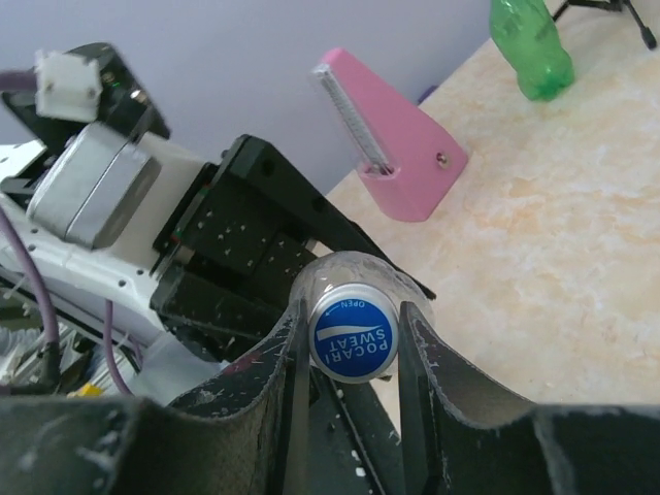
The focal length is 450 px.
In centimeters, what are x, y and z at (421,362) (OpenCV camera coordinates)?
(1.9, 2.4, 9.3)

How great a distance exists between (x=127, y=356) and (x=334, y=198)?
441mm

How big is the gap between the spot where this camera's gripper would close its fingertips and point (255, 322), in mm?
88

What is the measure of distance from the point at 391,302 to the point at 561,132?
1.362 ft

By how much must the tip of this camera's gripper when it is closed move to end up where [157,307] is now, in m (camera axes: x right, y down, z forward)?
(-0.086, 0.005, 0.055)

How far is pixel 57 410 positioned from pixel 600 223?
15.92 inches

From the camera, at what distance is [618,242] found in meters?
0.330

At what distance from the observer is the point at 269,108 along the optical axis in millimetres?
720

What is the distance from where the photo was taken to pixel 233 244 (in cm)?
22.7

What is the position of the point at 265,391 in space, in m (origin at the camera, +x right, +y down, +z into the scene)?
(-0.011, 0.025, 0.079)

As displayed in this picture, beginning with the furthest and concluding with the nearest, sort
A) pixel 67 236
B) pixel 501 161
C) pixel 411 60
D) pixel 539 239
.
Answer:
pixel 411 60 > pixel 501 161 > pixel 539 239 > pixel 67 236

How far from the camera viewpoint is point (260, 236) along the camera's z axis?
238 mm

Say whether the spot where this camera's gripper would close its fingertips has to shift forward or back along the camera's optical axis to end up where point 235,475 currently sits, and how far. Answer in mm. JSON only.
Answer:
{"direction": "back", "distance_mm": 94}

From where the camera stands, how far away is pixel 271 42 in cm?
68.2

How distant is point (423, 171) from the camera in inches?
19.89

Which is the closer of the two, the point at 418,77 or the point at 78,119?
the point at 78,119

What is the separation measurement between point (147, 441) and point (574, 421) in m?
0.032

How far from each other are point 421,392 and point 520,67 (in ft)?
1.665

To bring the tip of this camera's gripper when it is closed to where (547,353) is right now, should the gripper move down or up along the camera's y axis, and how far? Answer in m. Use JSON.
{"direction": "down", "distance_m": 0.057}

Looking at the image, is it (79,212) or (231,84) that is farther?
(231,84)

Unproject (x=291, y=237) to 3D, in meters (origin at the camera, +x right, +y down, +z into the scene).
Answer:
(-0.021, -0.006, 0.258)

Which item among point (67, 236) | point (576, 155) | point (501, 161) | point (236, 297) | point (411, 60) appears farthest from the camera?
point (411, 60)

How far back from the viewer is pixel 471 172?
0.515m

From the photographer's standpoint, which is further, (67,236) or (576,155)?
(576,155)

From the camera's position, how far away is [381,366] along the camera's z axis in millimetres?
135

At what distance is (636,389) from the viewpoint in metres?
0.261

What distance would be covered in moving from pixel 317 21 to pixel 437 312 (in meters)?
0.506
